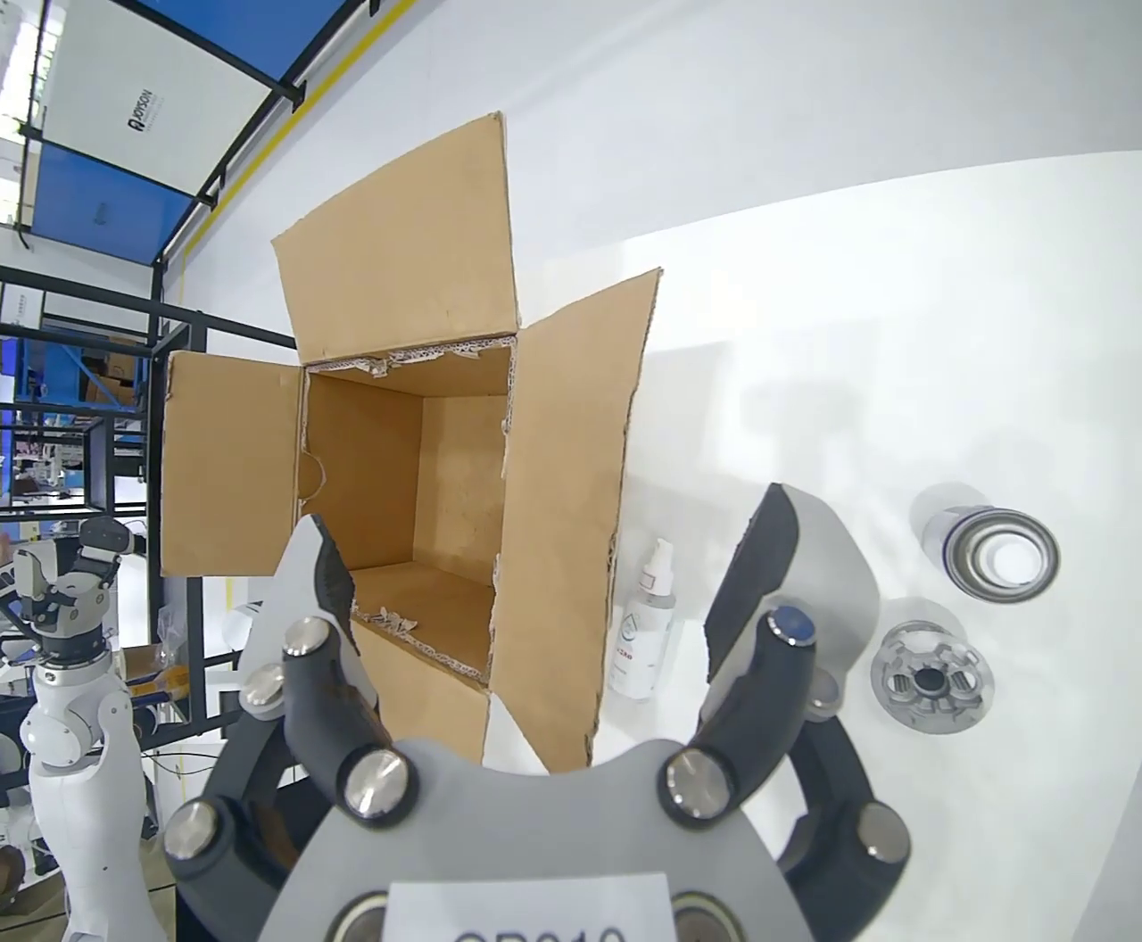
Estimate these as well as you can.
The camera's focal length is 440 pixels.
1. Verify: width of the white spray bottle located at (643, 623) > 5 cm? (Y/N)
N
2. Longest visible extent of the white spray bottle located at (643, 623)? No need to be exact.
about 13 cm
3. Tell me the distance from the camera to the white spray bottle located at (643, 623). No need to be exact.
about 36 cm
4. what is distance of the metal can located at (988, 543) to the camera
No need to be exact.
about 18 cm
5. What distance separates the box located at (403, 261) from the camera? No need to be exact.
about 32 cm
6. How much is the distance from the box located at (403, 261) to the metal can located at (988, 543)? No need to be exact.
about 38 cm
